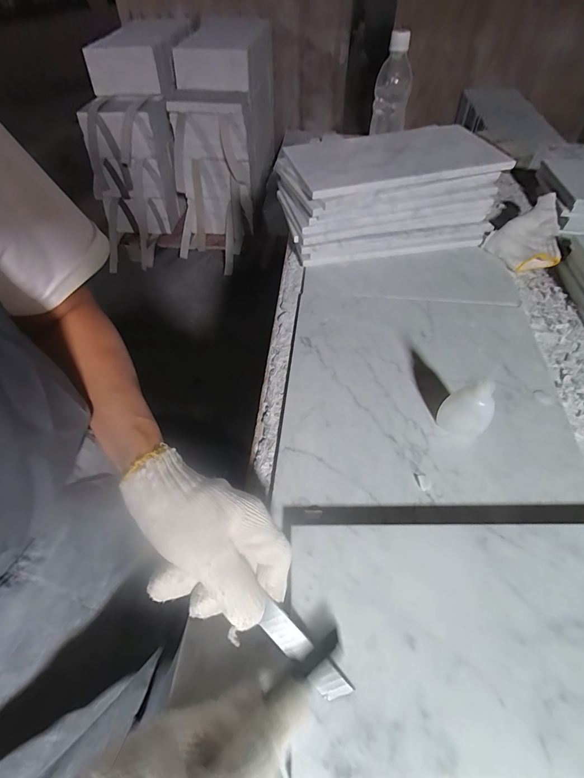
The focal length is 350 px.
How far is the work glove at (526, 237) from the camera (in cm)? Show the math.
Endpoints: (543, 194), (543, 269)
Actual size ≈ 11.6 cm
Apparent size = 269 - 194 = 75 px
Depth = focal length · actual size / apparent size = 350 · 11.6 / 75 = 54.1 cm
